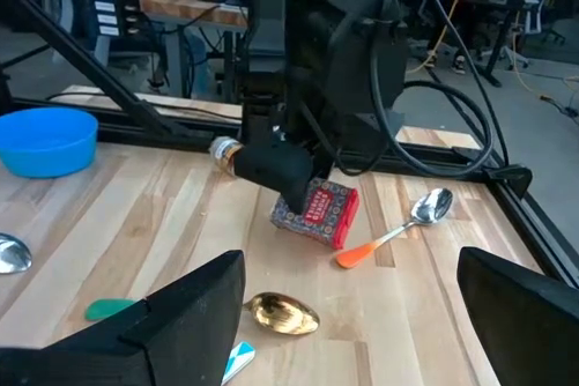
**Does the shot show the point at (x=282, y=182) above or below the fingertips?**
above

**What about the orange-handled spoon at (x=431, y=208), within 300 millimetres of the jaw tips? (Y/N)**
N

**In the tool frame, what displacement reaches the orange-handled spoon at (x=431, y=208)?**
125 millimetres right / 117 millimetres down / 357 millimetres forward

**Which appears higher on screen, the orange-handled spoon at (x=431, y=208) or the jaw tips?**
the orange-handled spoon at (x=431, y=208)

